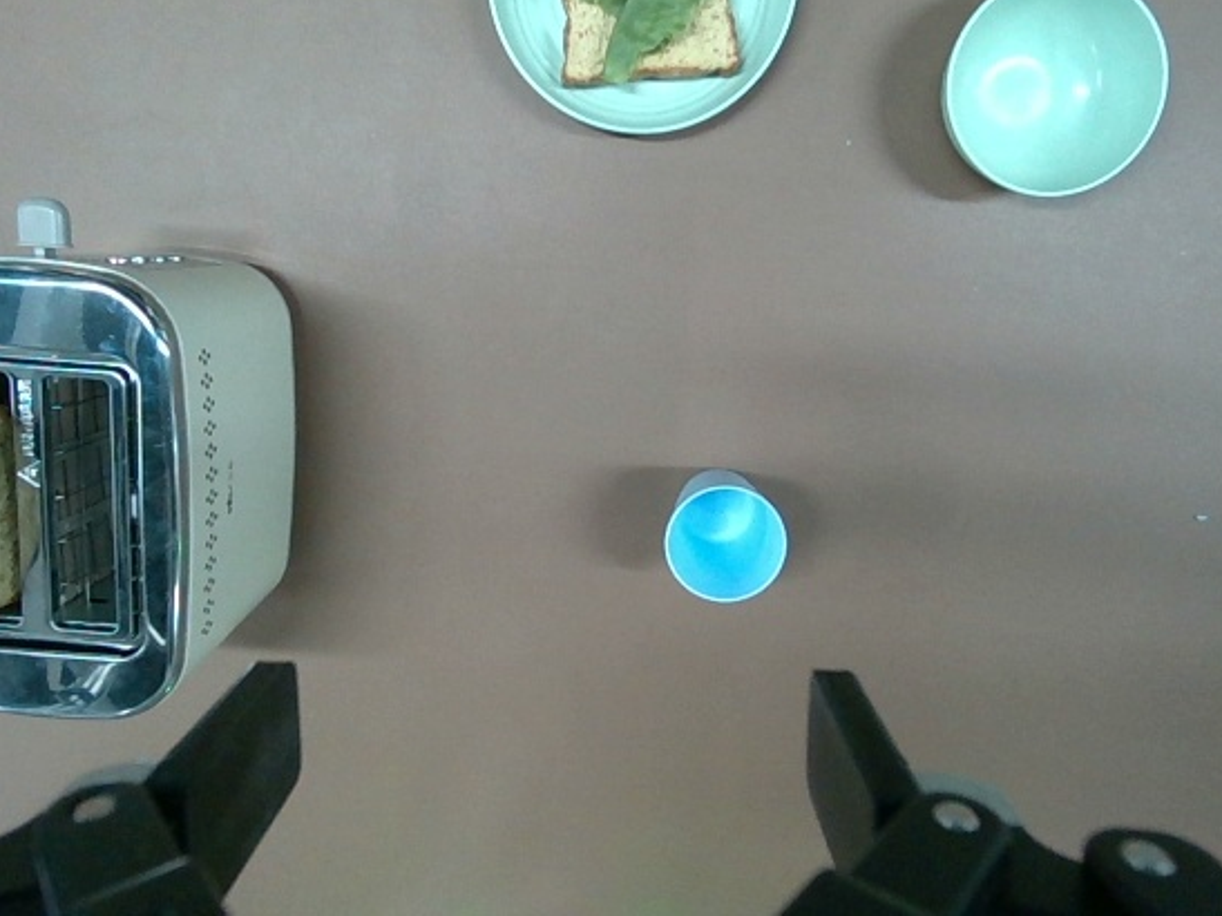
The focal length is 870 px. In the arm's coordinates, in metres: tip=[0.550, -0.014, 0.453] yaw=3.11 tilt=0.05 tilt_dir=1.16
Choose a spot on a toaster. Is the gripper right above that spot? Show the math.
Toaster: pixel (139, 367)
Going straight down, the gripper lands at: (607, 393)
Error right in the image ≈ -0.233 m
Error up in the image ≈ 0.042 m
Image right, in the arm's axes = (cos(yaw), sin(yaw)) = (cos(3.11), sin(3.11)) = (-1.000, 0.032)
Image up, in the arm's axes = (-sin(yaw), cos(yaw)) = (-0.032, -1.000)
Move = error right × image right + error up × image up = -0.233 × (-1.000, 0.032) + 0.042 × (-0.032, -1.000) = (0.232, -0.049) m
New position = tip + move = (0.550, -0.014) + (0.232, -0.049) = (0.782, -0.063) m
Length of the move = √(0.232² + (-0.049)²) = 0.237 m
Lined up (within 0.02 m)? 0.237 ≥ 0.02, so no
